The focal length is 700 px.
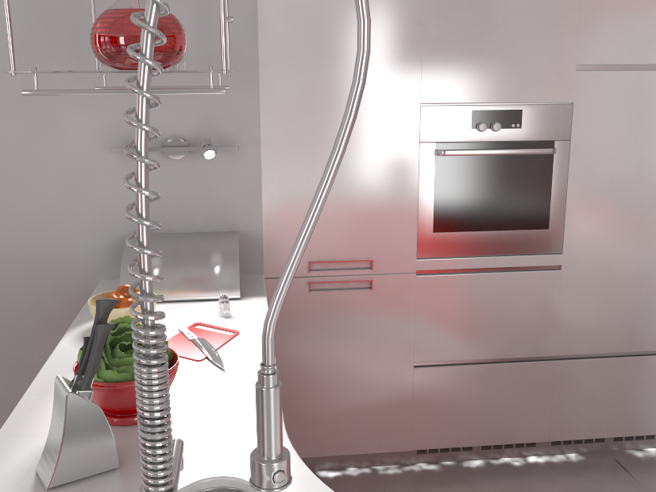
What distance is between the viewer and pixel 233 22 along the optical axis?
2485 mm

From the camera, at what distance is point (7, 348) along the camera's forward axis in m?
2.65

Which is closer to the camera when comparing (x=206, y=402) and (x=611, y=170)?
(x=206, y=402)

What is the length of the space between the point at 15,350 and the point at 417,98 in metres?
1.79

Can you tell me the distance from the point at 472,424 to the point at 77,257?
1.73 metres

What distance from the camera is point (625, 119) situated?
2.75 m

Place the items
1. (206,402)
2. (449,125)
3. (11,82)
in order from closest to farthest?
(206,402) < (11,82) < (449,125)

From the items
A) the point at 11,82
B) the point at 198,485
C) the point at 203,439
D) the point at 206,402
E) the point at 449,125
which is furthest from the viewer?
the point at 449,125

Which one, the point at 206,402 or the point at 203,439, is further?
the point at 206,402

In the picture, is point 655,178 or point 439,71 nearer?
point 439,71

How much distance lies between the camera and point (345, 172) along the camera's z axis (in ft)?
8.72

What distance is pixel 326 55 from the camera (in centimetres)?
255

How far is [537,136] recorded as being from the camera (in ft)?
8.93

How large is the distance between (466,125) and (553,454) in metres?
1.51

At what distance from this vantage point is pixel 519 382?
2.95m

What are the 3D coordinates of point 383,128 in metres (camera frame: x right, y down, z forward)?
(0.21, -0.44, 2.64)

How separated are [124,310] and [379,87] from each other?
1.23 metres

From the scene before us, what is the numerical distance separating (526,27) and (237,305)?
147cm

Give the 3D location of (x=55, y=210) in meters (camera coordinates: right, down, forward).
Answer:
(-0.99, -0.13, 2.55)

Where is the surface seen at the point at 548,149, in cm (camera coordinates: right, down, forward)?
(84, -37, 270)

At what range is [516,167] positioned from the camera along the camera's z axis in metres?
2.74

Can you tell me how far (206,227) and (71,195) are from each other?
19.8 inches

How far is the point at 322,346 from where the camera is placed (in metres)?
2.81
